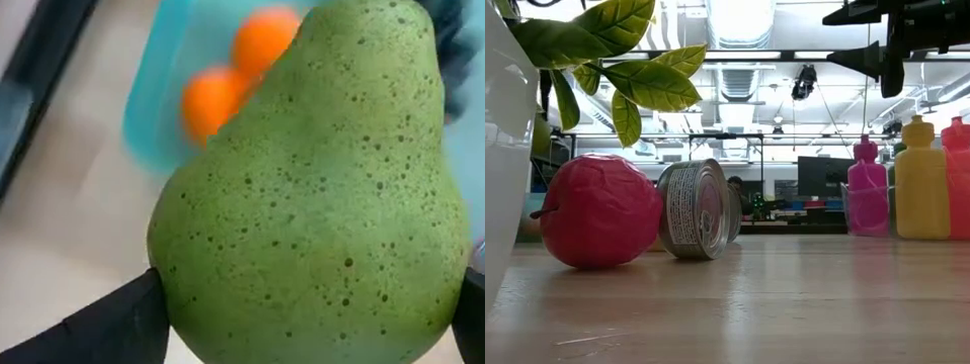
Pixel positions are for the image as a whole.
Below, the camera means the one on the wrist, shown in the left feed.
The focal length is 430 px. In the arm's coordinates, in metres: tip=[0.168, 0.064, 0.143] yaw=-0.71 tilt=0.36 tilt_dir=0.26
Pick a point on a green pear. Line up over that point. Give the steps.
Green pear: at (313, 196)
Going straight down, the gripper lands at: (314, 283)
Offset right in the picture ≈ -0.007 m
Offset up in the picture ≈ 0.023 m
Picture right, in the arm's axes = (cos(yaw), sin(yaw)) = (cos(-0.71), sin(-0.71)) = (0.758, -0.652)
Picture up, in the arm's axes = (-sin(yaw), cos(yaw)) = (0.652, 0.758)
Move = offset right * picture right + offset up * picture up = -0.007 * (0.758, -0.652) + 0.023 * (0.652, 0.758) = (0.010, 0.022) m
New position = tip + move = (0.168, 0.064) + (0.010, 0.022) = (0.178, 0.086) m
Distance to move = sqrt(0.010^2 + 0.022^2) = 0.024 m
Lined up before moving (within 0.02 m)? 0.024 >= 0.02, so no
